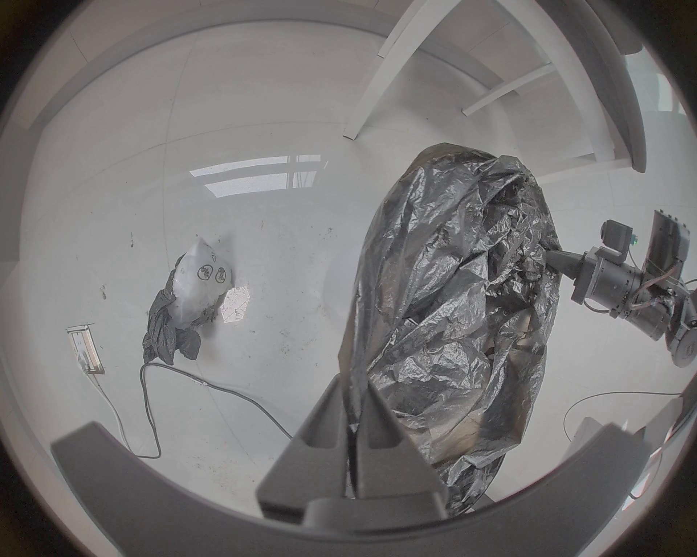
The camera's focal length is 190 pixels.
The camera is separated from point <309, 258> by 0.33 meters.
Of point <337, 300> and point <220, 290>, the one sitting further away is point <337, 300>.
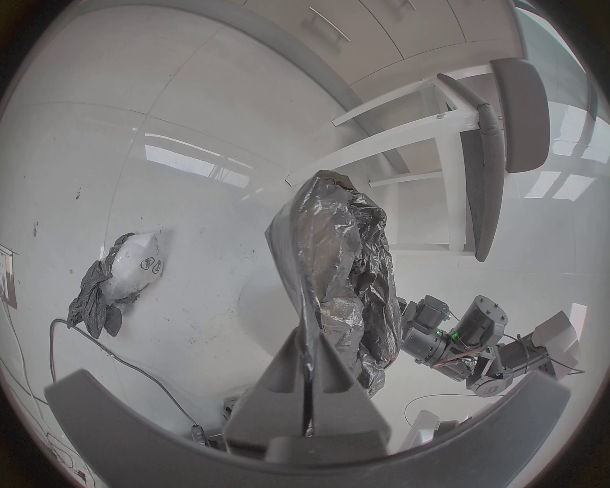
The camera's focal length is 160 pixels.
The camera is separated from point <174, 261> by 0.26 meters.
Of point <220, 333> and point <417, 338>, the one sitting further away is point <220, 333>.
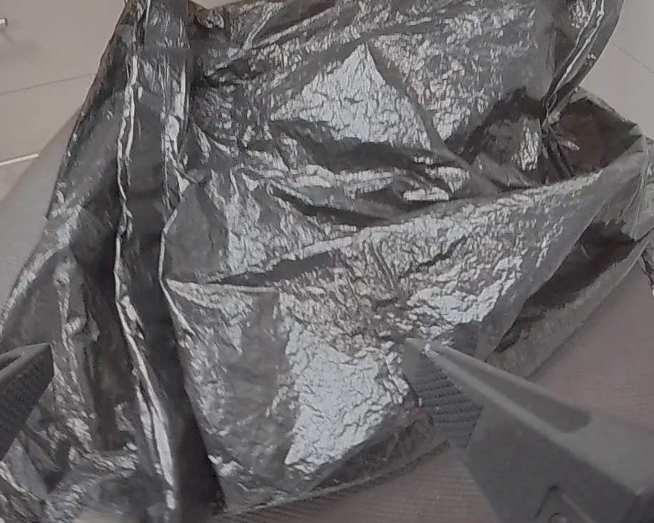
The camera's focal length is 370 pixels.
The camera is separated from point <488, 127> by 0.15 meters.
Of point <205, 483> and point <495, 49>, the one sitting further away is point <495, 49>.
